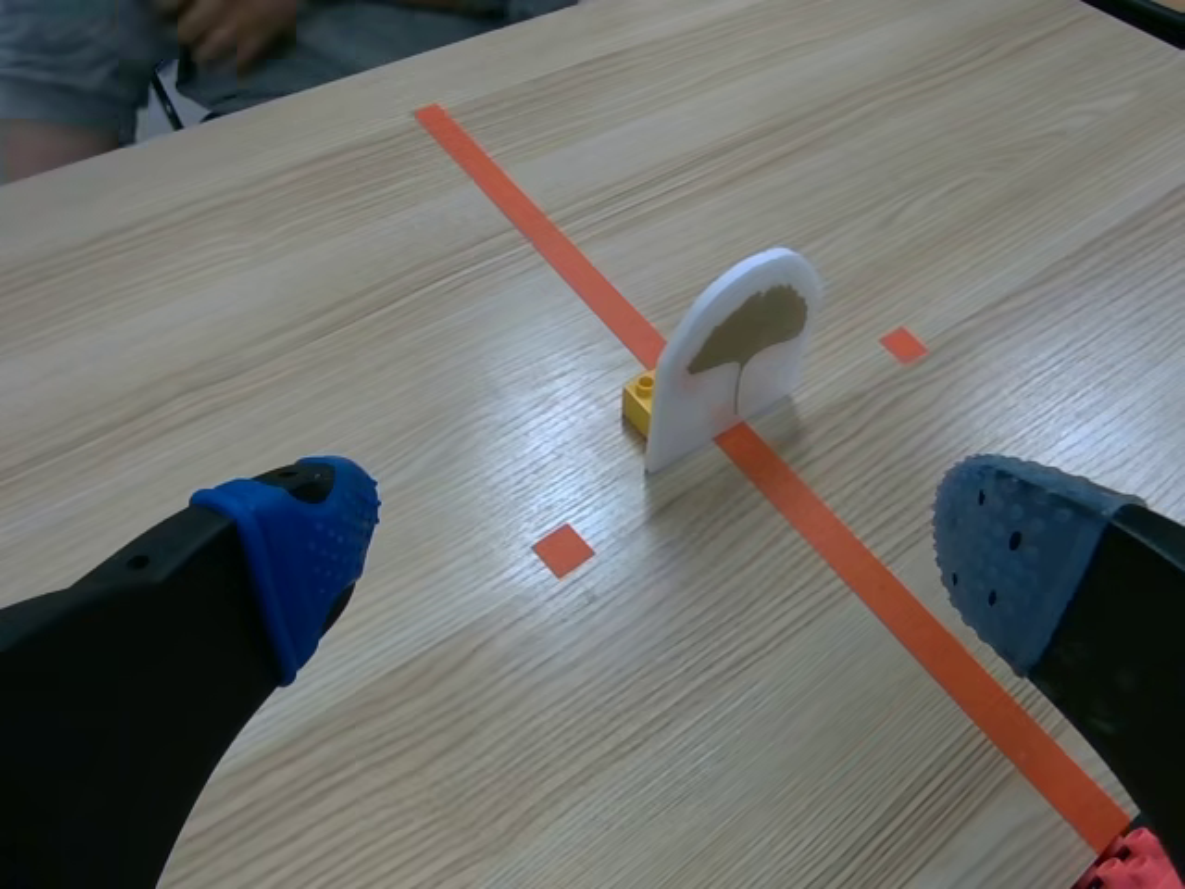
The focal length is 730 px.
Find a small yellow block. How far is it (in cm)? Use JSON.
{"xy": [636, 408], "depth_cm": 33.9}
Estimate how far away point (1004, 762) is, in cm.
27.5
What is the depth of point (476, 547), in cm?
31.5
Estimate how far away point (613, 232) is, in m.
0.424
